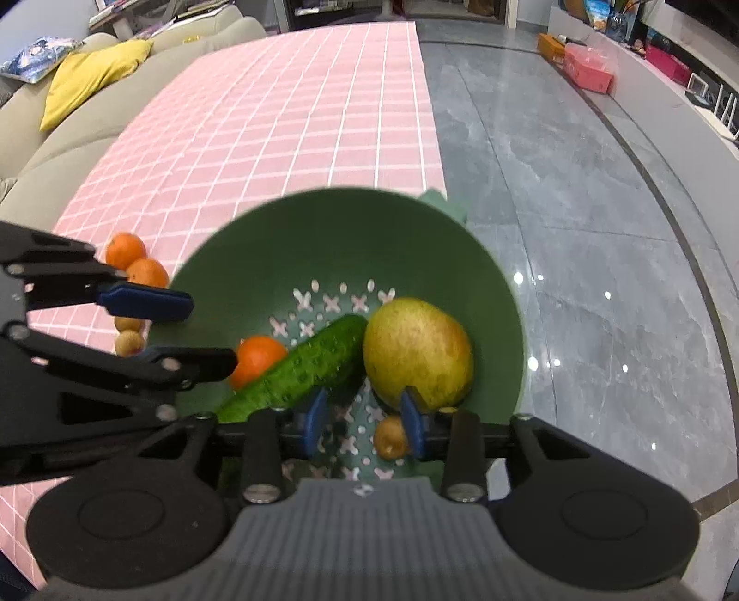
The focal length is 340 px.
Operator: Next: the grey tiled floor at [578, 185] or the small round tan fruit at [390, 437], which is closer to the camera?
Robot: The small round tan fruit.
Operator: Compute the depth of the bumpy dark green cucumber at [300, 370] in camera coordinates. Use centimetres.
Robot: 17.0 cm.
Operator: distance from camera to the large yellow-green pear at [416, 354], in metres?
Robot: 0.167 m.
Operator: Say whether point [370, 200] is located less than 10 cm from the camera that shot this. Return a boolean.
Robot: False
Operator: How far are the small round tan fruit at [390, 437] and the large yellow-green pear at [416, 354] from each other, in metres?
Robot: 0.053 m.
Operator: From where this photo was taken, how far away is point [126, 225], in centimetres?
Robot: 34.0 cm.
